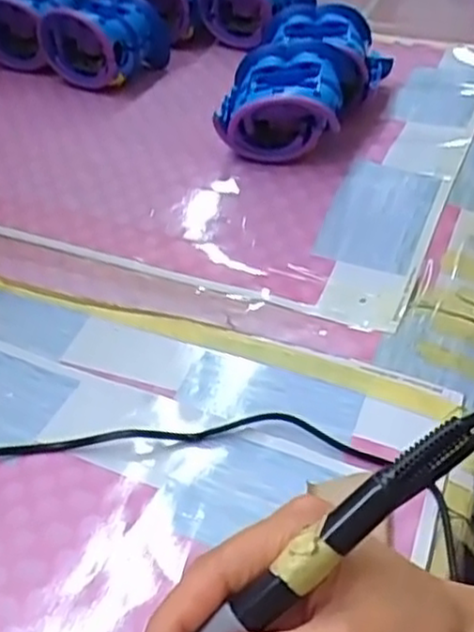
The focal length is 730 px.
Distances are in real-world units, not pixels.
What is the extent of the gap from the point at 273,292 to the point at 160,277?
0.083 metres

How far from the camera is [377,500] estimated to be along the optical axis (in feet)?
0.742

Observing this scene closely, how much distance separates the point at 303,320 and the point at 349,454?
0.115 metres

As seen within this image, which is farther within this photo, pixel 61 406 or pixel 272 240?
pixel 272 240

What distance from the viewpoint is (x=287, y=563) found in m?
0.227

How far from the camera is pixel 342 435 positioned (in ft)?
1.346

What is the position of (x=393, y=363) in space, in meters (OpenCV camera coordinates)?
(0.097, 0.030, 0.453)

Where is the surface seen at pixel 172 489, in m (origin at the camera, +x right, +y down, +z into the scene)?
(-0.035, 0.094, 0.385)

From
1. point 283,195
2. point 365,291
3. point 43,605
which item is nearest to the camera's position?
point 43,605

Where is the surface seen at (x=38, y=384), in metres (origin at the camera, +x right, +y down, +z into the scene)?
(-0.122, 0.043, 0.448)

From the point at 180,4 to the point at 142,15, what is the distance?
0.059m

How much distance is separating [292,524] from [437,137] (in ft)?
1.545

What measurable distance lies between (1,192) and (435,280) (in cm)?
34.1

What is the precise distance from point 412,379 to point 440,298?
80 millimetres

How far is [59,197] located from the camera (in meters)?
0.581

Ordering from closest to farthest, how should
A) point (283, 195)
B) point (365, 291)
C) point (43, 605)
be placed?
point (43, 605)
point (365, 291)
point (283, 195)

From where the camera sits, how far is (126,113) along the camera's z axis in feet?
2.158

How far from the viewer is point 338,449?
15.82 inches

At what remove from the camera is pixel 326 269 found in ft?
1.711

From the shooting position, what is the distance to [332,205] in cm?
55.6

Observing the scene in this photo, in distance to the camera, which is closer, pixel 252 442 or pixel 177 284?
pixel 252 442

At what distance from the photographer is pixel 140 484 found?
390mm
